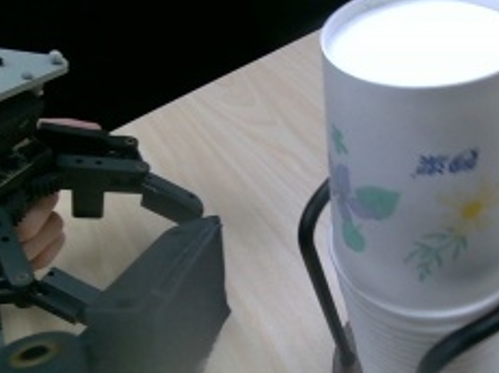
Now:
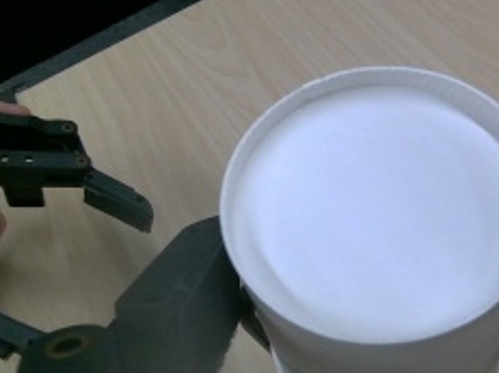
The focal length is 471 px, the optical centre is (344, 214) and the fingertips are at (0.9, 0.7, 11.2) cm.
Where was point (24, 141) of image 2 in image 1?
[94, 151]
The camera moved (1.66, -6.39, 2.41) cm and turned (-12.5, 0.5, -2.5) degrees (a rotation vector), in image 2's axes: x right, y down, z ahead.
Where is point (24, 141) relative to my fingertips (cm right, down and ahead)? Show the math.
Same point in image 1: (94, 151)
Lens distortion: small
Without the rotation = (94, 151) rotated by (12.5, -0.5, 2.5) degrees = (79, 29)
Parallax in y = 29 − 141 = -112 px
Pixels from centre = 29 − 214 = -185 px
Depth = (focal length × move down − pixels from centre × move ahead) / parallax = (471 × (-6.39) − (-185) × 2.41) / (-112) = (-3009.69 − (-445.85)) / (-112) = -2563.84 / (-112) = 22.9 cm
Right of the camera ≈ -15.7 cm
Down from the camera ≈ -3.6 cm
Offset = (right, down, depth) − fingertips = (-15.7, -3.6, 22.9) − (0.9, 0.7, 11.2) = (-16.6, -4.3, 11.7) cm
Would closing now pinch that exact spot? no
